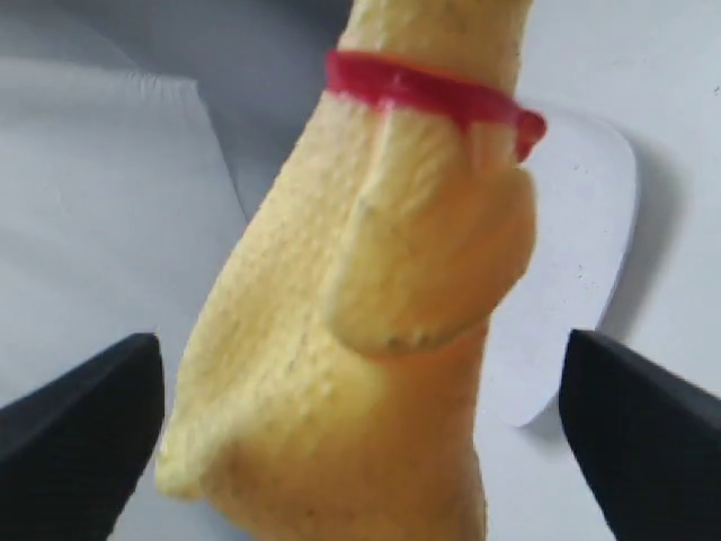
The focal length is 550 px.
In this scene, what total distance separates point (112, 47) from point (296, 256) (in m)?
0.801

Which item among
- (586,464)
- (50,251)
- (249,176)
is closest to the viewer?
(586,464)

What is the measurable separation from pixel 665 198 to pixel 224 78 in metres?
0.675

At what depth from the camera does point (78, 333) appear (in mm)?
721

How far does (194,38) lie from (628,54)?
2.129ft

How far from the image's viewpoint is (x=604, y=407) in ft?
0.341

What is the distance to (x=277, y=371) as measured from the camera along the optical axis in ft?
0.332

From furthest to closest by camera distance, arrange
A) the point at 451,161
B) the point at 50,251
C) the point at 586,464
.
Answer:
the point at 50,251
the point at 586,464
the point at 451,161

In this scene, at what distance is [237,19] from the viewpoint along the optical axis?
84.9cm

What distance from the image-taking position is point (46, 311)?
712 mm

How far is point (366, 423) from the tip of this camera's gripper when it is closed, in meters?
0.023

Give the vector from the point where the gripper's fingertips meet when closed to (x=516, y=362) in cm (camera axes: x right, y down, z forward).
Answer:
(11.8, 5.7, 30.3)

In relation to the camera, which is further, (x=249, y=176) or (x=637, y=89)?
(x=249, y=176)

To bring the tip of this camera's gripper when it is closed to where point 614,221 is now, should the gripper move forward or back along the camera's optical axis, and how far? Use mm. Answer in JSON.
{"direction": "forward", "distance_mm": 233}

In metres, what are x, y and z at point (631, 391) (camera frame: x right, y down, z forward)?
(0.046, 0.025, 0.095)

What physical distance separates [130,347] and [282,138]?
78.9cm

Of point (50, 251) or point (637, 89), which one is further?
point (50, 251)

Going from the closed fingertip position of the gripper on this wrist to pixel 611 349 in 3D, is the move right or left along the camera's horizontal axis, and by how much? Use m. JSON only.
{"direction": "right", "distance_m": 0.046}

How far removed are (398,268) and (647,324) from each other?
289 mm

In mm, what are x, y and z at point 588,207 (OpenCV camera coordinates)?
(154, -25, 375)

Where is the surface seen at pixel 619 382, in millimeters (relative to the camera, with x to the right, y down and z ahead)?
(46, 24, 99)

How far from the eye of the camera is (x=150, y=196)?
77.4 cm

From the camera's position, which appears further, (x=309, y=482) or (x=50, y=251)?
(x=50, y=251)

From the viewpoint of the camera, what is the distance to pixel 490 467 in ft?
1.496

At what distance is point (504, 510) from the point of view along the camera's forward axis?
0.438 m

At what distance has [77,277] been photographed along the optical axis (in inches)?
28.71

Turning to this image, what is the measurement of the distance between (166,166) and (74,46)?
19.5cm
